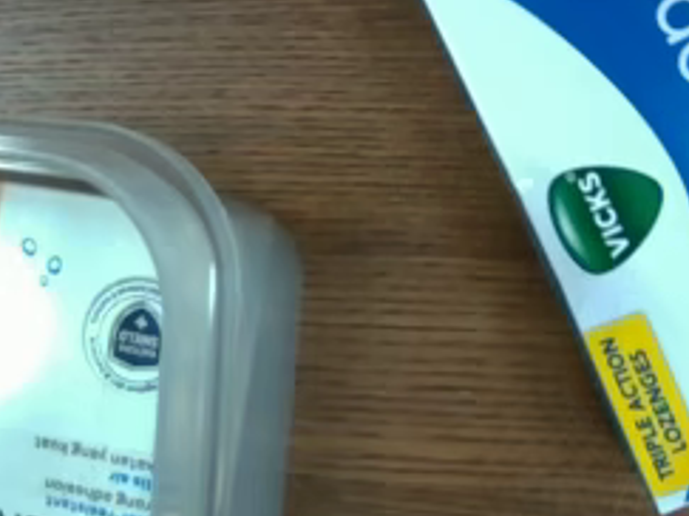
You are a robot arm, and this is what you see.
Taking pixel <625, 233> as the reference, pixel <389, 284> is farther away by 3.8 cm.
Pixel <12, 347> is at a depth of 17.8 cm.
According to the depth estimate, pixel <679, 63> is 16.6 cm from the camera.
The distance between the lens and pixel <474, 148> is 20.1 cm.
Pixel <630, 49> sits 16.7 cm from the camera.
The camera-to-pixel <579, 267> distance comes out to 17.1 cm.
